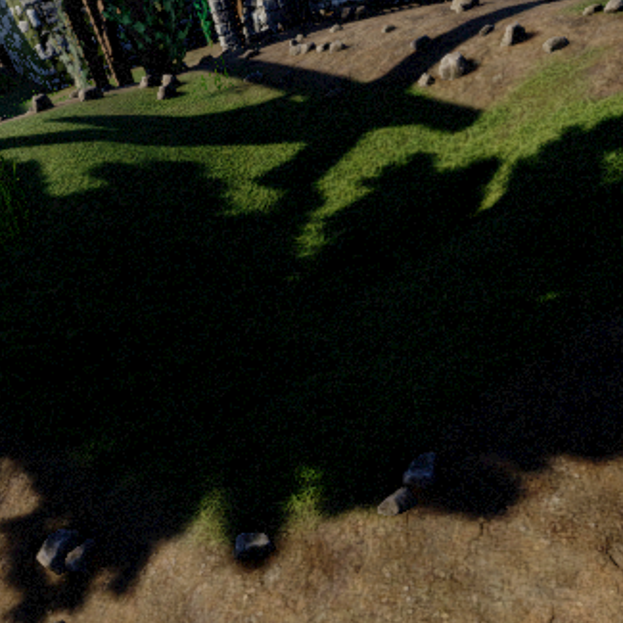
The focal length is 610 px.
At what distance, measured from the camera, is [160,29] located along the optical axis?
11.8m

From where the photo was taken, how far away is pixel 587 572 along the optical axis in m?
2.63

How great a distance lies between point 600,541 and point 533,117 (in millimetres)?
4815

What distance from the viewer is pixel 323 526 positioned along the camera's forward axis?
3209 millimetres

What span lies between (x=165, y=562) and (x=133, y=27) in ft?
33.4

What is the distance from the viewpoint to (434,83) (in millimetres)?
7723

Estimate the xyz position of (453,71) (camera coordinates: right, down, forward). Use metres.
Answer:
(1.51, -2.52, 7.61)

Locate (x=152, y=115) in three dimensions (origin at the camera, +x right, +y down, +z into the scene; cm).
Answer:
(-228, -261, 912)

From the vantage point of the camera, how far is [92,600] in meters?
3.21

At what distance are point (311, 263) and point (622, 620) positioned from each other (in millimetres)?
4381

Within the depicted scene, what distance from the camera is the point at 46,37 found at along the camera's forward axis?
20.2m

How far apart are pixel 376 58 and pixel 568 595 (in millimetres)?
7580

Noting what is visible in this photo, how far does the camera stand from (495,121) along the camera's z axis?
269 inches

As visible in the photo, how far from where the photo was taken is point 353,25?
34.5 feet

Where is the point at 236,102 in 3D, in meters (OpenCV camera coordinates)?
(-1.09, -2.74, 9.10)

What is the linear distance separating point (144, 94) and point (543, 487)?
8.91m

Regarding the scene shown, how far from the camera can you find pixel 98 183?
7391mm
